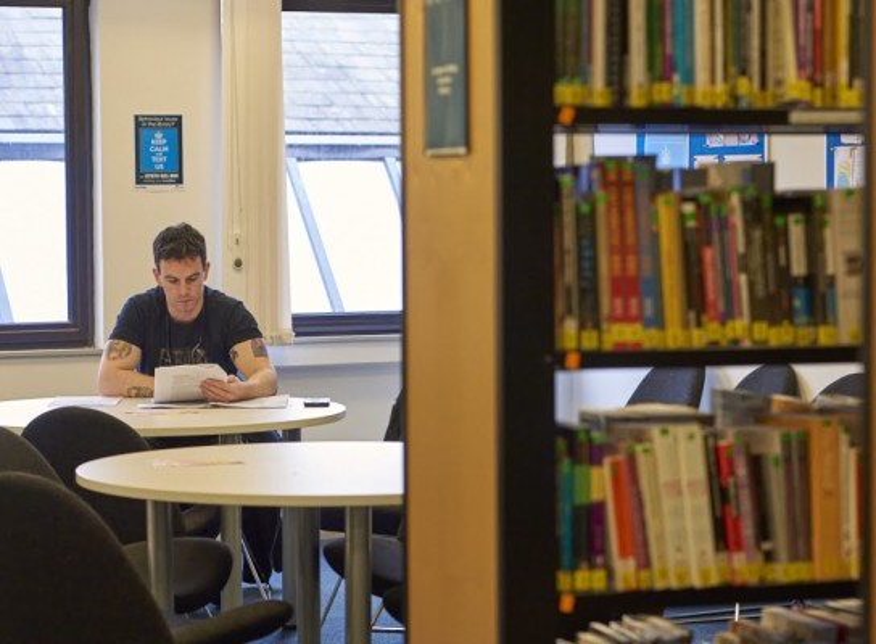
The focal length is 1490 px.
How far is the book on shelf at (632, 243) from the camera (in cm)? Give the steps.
Endpoints: (625, 161), (634, 349)
Actual size ≈ 31.7 cm
Apparent size = sqrt((634 - 625)^2 + (349 - 161)^2) = 188 px
Depth = focal length * actual size / apparent size = 1490 * 31.7 / 188 = 251.2 cm
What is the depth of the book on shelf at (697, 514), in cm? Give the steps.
Endpoints: (687, 423), (706, 586)
Actual size ≈ 27.8 cm
Apparent size = sqrt((706 - 687)^2 + (586 - 423)^2) = 164 px
Depth = focal length * actual size / apparent size = 1490 * 27.8 / 164 = 252.6 cm
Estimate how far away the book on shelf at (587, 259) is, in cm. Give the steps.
Endpoints: (585, 189), (589, 350)
Actual size ≈ 26.6 cm
Apparent size = sqrt((589 - 585)^2 + (350 - 189)^2) = 161 px
Depth = focal length * actual size / apparent size = 1490 * 26.6 / 161 = 246.2 cm
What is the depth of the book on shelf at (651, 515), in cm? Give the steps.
Endpoints: (642, 442), (663, 588)
Actual size ≈ 24.8 cm
Apparent size = sqrt((663 - 642)^2 + (588 - 442)^2) = 148 px
Depth = focal length * actual size / apparent size = 1490 * 24.8 / 148 = 249.7 cm
